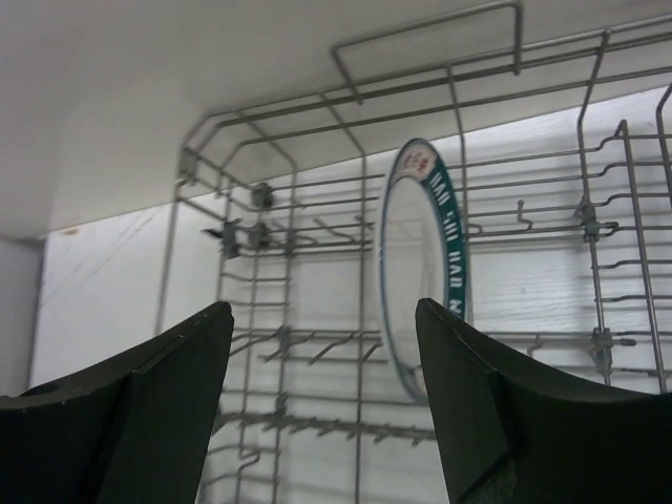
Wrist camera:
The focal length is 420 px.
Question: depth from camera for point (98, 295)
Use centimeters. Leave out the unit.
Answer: 61.9

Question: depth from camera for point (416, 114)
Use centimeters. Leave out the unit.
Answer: 40.5

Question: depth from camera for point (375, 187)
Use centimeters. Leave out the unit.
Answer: 48.3

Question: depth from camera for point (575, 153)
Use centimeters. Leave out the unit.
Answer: 41.1

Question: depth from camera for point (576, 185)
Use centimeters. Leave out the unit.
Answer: 40.4

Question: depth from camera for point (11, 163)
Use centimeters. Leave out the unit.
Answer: 47.3

